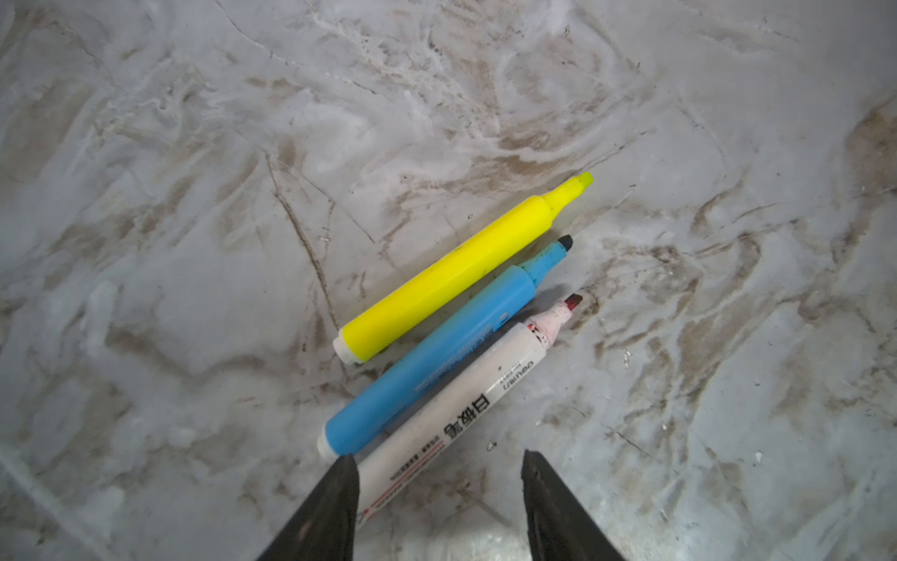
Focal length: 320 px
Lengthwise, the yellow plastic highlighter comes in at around 0.123m.
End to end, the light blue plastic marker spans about 0.121m.
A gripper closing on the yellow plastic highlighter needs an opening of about 0.015m.
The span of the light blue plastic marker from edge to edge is 0.014m.
